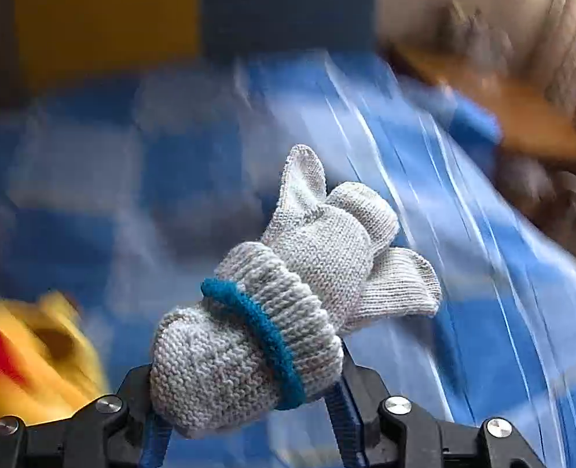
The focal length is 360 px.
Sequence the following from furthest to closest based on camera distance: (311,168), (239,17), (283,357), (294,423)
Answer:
(239,17)
(294,423)
(311,168)
(283,357)

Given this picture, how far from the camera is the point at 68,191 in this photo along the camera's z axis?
409mm

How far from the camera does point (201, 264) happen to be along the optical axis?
1.355 ft

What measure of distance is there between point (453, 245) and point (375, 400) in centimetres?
38.3

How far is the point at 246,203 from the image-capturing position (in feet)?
1.40

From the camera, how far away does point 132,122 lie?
513 mm

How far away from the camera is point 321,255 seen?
0.09 meters

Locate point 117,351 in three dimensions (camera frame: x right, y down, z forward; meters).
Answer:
(-0.165, 0.115, 0.305)

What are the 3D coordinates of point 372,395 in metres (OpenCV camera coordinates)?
(0.022, 0.040, 0.082)

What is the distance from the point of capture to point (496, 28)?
3.090 feet

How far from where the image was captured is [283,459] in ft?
0.88

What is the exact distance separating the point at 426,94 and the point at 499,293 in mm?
523

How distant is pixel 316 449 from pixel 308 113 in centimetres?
42.3

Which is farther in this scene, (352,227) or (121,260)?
(121,260)

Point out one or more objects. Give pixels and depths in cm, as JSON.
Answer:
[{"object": "blue checked bedspread", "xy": [521, 301], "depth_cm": 40.7}]

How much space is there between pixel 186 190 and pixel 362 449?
0.44m

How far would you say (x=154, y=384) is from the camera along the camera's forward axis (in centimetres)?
7.6
